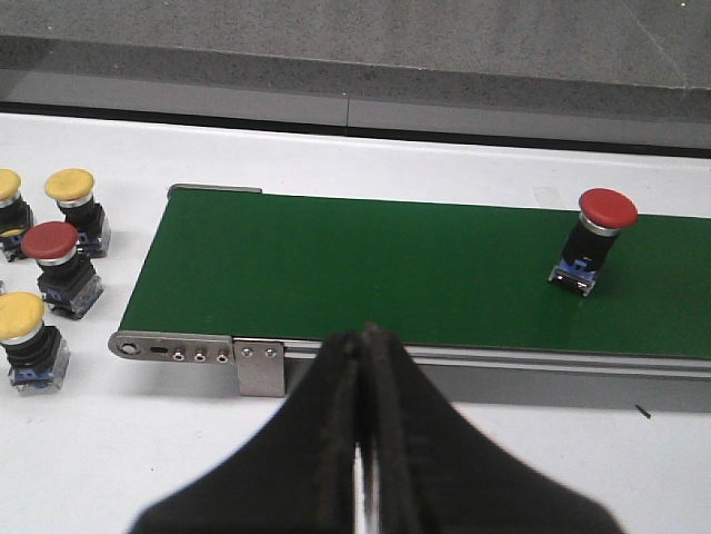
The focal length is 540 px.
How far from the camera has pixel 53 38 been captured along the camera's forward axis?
575 millimetres

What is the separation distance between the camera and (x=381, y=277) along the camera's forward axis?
410 millimetres

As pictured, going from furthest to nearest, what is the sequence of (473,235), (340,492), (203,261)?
(473,235)
(203,261)
(340,492)

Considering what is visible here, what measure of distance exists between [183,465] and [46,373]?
118 millimetres

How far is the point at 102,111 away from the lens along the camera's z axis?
644 mm

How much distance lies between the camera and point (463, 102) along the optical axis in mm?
623

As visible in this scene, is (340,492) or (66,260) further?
(66,260)

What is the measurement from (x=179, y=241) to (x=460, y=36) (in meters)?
0.430

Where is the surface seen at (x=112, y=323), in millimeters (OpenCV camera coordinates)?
(-198, 65, 445)

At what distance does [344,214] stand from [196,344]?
0.539ft

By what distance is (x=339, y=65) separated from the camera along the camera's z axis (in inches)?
23.16

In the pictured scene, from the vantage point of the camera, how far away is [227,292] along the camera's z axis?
390 mm

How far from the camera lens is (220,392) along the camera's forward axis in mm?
409

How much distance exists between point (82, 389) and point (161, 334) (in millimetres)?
98

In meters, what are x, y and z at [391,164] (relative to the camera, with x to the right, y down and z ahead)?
(0.040, -0.090, 0.625)

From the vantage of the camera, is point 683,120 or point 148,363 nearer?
point 148,363

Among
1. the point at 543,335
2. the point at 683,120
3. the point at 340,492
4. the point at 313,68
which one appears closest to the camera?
the point at 340,492

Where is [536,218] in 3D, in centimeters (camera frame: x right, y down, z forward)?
(15.4, -2.0, 46.9)

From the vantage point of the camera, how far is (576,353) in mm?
373

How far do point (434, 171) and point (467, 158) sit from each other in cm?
5.1

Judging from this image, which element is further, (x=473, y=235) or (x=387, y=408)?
(x=473, y=235)

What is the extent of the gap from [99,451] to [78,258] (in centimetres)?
14.5

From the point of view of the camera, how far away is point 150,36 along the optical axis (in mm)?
590
